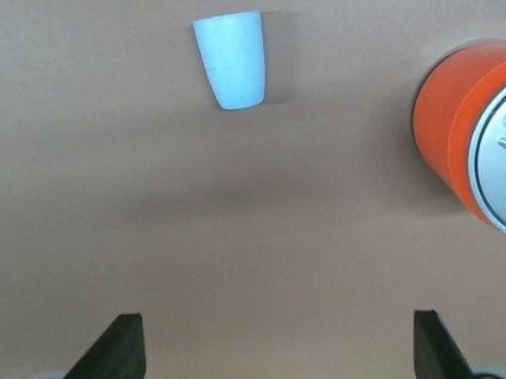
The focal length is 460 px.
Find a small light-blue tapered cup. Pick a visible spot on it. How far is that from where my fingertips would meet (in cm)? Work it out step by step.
Where the fingertips would meet: pixel (279, 318), depth: about 16.4 cm
Small light-blue tapered cup: pixel (231, 47), depth: about 49.4 cm
Ahead = object depth - fingertip depth = 49.4 - 16.4 = 33.0 cm
Right of the fingertips: about -7.3 cm
Down from the fingertips: about -17.1 cm
Total distance = sqrt(ahead^2 + right^2 + down^2) = sqrt(33.0^2 + (-7.3)^2 + (-17.1)^2) = 37.9 cm
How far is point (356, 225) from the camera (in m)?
0.618
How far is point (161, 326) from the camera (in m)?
0.663
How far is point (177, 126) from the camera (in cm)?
59.0
